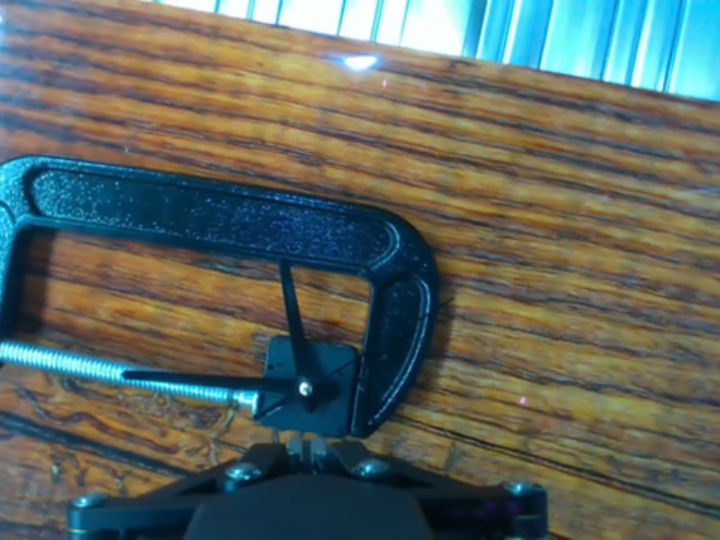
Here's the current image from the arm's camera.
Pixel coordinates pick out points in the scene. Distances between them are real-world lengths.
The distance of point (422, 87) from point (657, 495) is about 11.3 inches.
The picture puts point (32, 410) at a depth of 16.6 inches.
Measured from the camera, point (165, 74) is 16.7 inches away.
